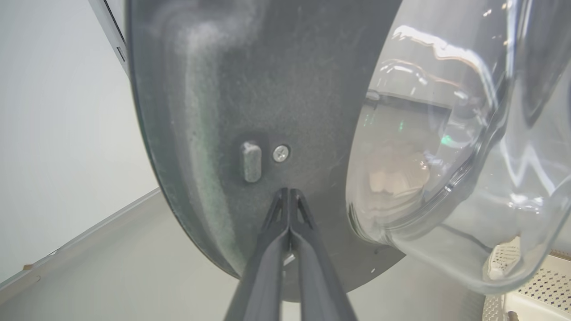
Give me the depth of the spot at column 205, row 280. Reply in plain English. Roughly 45.2 centimetres from the viewpoint.
